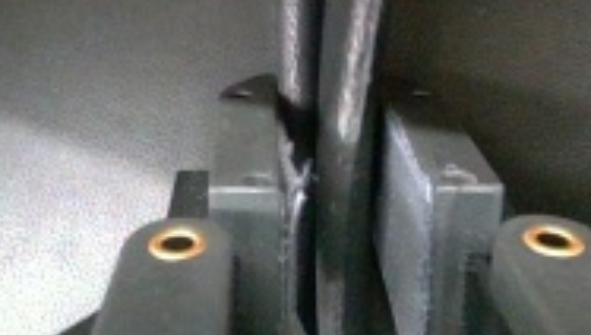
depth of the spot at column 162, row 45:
13.1 cm
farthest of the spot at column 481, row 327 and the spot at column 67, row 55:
the spot at column 67, row 55
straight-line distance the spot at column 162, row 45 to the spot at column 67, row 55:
2.1 cm
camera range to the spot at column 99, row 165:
13.4 cm
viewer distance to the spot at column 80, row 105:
13.5 cm
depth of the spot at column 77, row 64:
13.5 cm
